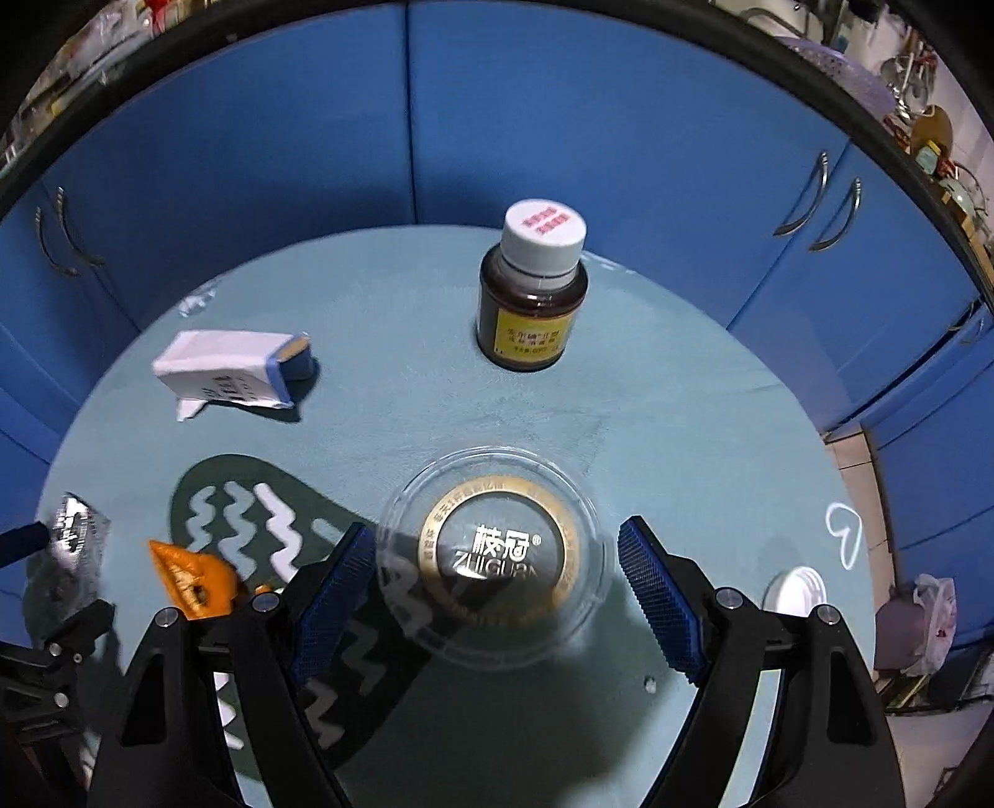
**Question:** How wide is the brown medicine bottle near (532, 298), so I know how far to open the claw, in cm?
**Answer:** 4.0

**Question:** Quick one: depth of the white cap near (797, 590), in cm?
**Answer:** 12.0

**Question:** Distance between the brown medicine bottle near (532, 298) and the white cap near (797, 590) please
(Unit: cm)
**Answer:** 17.2

